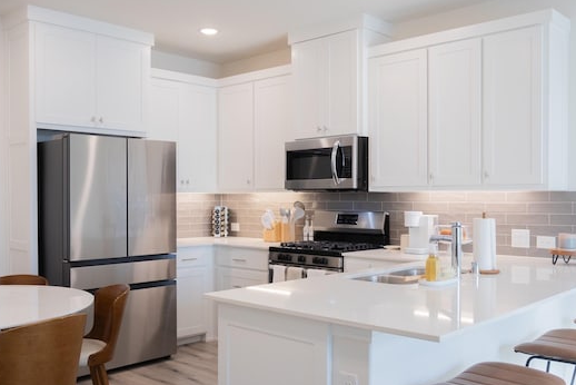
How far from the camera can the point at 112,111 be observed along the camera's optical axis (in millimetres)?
4640

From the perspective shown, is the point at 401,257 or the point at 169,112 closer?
the point at 401,257

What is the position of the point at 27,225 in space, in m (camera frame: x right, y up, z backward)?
(-1.89, -0.24, -4.23)

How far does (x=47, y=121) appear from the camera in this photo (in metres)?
4.26

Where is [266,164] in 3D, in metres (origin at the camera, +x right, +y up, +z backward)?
(-0.20, 0.26, -5.24)

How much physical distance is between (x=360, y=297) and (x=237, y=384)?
614 millimetres

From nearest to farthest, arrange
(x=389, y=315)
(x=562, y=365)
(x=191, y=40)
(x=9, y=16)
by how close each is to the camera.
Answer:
(x=389, y=315) → (x=562, y=365) → (x=9, y=16) → (x=191, y=40)

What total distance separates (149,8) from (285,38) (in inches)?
50.0

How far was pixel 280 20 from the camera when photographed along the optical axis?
15.0 feet

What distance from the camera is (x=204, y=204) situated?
19.4ft

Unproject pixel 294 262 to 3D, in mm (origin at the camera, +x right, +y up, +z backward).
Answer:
(49, -545, -4515)

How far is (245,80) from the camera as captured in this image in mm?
5409

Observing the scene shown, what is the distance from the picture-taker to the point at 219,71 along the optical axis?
6123mm

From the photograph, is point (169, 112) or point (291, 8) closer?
point (291, 8)

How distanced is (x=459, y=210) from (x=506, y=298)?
6.64 feet

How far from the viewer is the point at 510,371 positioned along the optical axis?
2.15 metres

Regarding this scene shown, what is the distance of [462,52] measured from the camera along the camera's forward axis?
3906 mm

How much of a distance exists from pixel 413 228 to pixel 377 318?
2346 millimetres

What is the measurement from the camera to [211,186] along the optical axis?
221 inches

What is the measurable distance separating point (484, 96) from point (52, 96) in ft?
10.0

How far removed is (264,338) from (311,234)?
2.91m

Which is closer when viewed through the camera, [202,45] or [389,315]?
[389,315]

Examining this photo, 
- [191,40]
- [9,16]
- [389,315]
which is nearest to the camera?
[389,315]
